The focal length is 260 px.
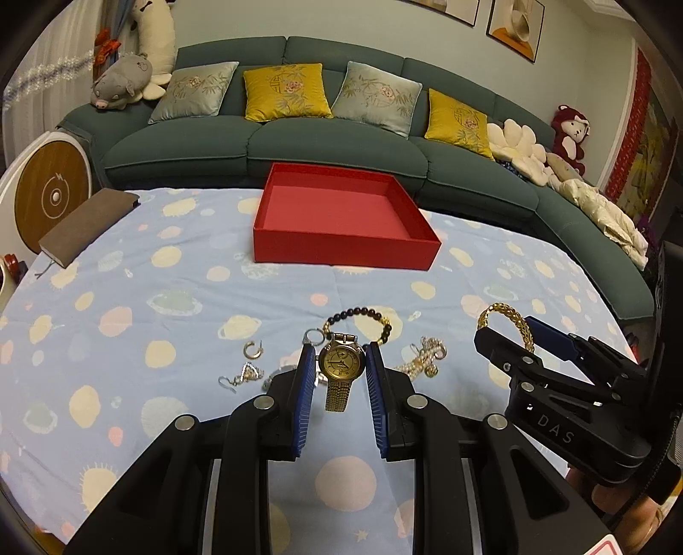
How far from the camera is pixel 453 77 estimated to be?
45.19 inches

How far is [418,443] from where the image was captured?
0.198 ft

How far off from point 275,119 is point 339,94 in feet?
1.24

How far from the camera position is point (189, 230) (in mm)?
336

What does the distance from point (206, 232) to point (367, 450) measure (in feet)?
1.11

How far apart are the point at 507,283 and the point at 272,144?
2.789 feet

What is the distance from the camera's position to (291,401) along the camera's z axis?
0.251 feet

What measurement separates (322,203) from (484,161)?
1.07 meters

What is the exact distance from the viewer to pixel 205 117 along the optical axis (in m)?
0.91

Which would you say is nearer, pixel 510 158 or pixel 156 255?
pixel 156 255

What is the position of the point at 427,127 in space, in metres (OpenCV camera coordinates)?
(0.465, -0.871, 1.209)

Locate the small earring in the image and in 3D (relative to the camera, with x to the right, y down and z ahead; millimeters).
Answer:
[240, 376], at (-87, 76, 206)

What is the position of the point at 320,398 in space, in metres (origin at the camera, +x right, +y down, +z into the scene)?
(-0.019, 0.094, 0.208)

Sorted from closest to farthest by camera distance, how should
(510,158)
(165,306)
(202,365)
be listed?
1. (202,365)
2. (165,306)
3. (510,158)

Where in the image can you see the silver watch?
[290, 369]

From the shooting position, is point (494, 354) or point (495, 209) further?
point (495, 209)

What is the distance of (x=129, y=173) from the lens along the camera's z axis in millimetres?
748

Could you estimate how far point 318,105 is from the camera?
3.393 ft

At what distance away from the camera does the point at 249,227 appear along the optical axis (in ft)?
1.19
